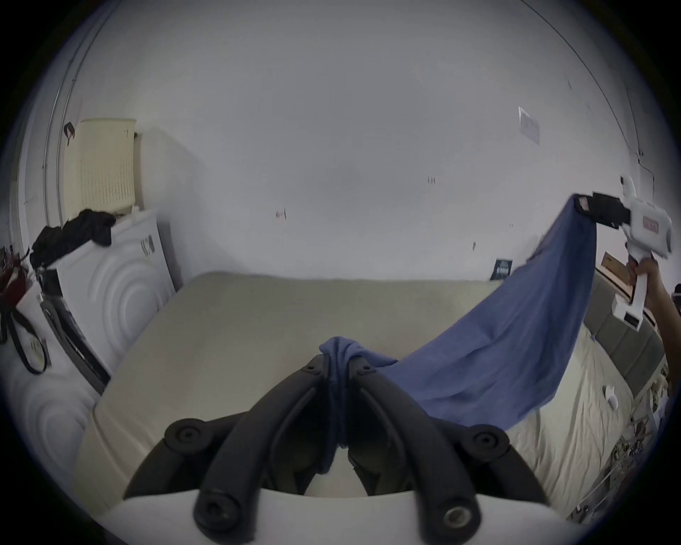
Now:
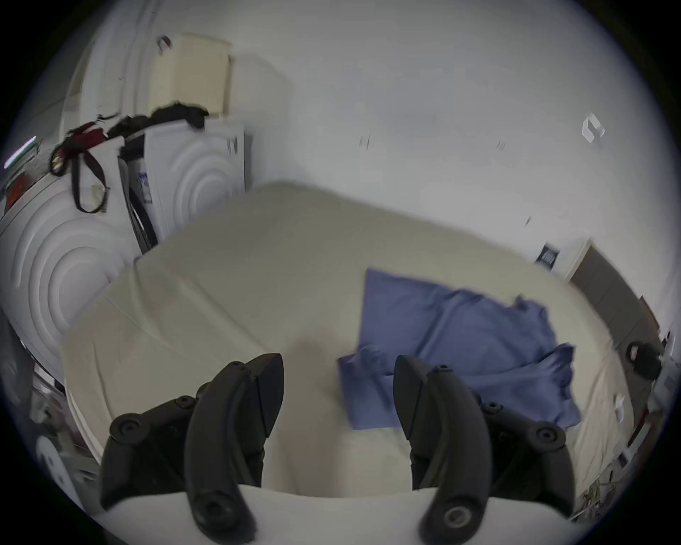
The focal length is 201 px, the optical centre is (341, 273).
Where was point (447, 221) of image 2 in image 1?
[390, 275]
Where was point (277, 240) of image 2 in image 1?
[207, 378]
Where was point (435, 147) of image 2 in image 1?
[362, 201]
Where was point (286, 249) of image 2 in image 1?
[218, 391]
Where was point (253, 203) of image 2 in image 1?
[179, 319]
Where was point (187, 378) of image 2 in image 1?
out of view
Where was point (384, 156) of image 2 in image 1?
[307, 224]
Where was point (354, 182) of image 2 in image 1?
[282, 259]
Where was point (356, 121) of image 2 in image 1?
[270, 191]
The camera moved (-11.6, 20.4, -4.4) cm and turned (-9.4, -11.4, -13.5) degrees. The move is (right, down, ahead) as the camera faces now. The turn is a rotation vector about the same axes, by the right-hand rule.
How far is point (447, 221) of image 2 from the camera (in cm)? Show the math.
Match in image 1: (390, 275)
Lens distortion: too large to triangulate
Estimated depth ≈ 92.9 cm
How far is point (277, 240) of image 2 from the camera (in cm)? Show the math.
Match in image 1: (207, 378)
Lens distortion: too large to triangulate
Estimated depth ≈ 51.8 cm
